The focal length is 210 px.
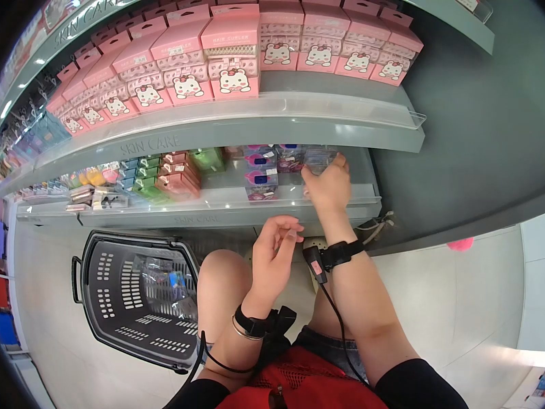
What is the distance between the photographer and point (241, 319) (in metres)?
0.300

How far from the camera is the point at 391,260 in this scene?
0.919 metres

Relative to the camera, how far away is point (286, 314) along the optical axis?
0.321m

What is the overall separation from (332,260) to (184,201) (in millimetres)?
390

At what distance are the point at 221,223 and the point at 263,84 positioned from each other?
0.355 meters

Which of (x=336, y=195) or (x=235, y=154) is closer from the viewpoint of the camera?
(x=336, y=195)

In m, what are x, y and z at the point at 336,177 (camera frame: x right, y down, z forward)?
(0.116, -0.051, 0.372)

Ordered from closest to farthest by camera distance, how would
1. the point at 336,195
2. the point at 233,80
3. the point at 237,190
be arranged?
the point at 233,80
the point at 336,195
the point at 237,190

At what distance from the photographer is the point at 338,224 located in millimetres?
346

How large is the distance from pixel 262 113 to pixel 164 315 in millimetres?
874

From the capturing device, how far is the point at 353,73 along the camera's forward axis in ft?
1.061

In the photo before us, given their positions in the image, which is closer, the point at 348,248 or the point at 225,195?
the point at 348,248

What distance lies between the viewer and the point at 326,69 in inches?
12.77

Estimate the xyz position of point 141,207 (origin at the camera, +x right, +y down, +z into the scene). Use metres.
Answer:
(-0.372, 0.006, 0.508)

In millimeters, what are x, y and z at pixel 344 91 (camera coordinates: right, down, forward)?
(136, -222, 350)

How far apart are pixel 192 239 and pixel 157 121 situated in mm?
665

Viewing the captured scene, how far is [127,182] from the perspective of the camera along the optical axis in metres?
0.412

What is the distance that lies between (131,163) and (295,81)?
1.397ft

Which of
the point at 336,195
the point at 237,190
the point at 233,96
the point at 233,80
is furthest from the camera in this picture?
the point at 237,190

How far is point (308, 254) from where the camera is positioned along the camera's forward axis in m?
0.364

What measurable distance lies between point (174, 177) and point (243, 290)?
0.887ft

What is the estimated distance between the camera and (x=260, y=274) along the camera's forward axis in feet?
0.987
